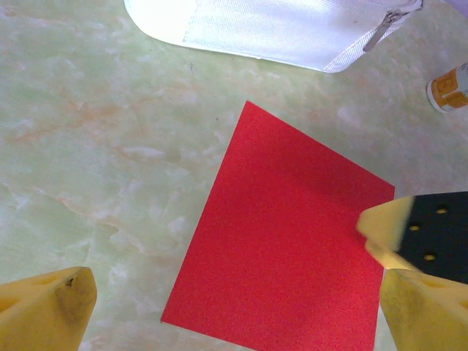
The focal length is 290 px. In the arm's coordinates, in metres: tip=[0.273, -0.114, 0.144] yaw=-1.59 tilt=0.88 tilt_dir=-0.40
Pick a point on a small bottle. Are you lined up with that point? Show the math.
Small bottle: pixel (447, 89)
Going straight down, the gripper lands at: (164, 261)
Gap right in the picture: about 0.335 m
Gap up in the picture: about 0.217 m
Picture right, in the arm's axes = (cos(yaw), sin(yaw)) = (cos(-1.59), sin(-1.59)) = (-0.019, -1.000)
Picture up, in the arm's axes = (-sin(yaw), cos(yaw)) = (1.000, -0.019)
Move = gap right * picture right + gap up * picture up = 0.335 * (-0.019, -1.000) + 0.217 * (1.000, -0.019) = (0.211, -0.339) m
Goal = tip + move = (0.273, -0.114) + (0.211, -0.339) = (0.484, -0.453) m
Length of the move = sqrt(0.211^2 + (-0.339)^2) = 0.399 m
Lined up (within 0.02 m)? 0.399 >= 0.02, so no
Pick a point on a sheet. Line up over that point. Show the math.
Sheet: pixel (285, 242)
Going straight down, the gripper lands at: (164, 261)
Gap right in the picture: about 0.104 m
Gap up in the picture: about 0.018 m
Picture right, in the arm's axes = (cos(yaw), sin(yaw)) = (cos(-1.59), sin(-1.59)) = (-0.019, -1.000)
Picture up, in the arm's axes = (-sin(yaw), cos(yaw)) = (1.000, -0.019)
Move = gap right * picture right + gap up * picture up = 0.104 * (-0.019, -1.000) + 0.018 * (1.000, -0.019) = (0.016, -0.104) m
Goal = tip + move = (0.273, -0.114) + (0.016, -0.104) = (0.289, -0.218) m
Length of the move = sqrt(0.016^2 + (-0.104)^2) = 0.105 m
Lined up before the move (within 0.02 m)? 0.105 >= 0.02, so no
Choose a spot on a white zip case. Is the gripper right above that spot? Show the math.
White zip case: pixel (278, 30)
Going straight down, the gripper lands at: (164, 261)
Gap right in the picture: about 0.070 m
Gap up in the picture: about 0.191 m
Picture right, in the arm's axes = (cos(yaw), sin(yaw)) = (cos(-1.59), sin(-1.59)) = (-0.019, -1.000)
Picture up, in the arm's axes = (-sin(yaw), cos(yaw)) = (1.000, -0.019)
Move = gap right * picture right + gap up * picture up = 0.070 * (-0.019, -1.000) + 0.191 * (1.000, -0.019) = (0.190, -0.074) m
Goal = tip + move = (0.273, -0.114) + (0.190, -0.074) = (0.463, -0.188) m
Length of the move = sqrt(0.190^2 + (-0.074)^2) = 0.204 m
Lined up (within 0.02 m)? 0.204 >= 0.02, so no
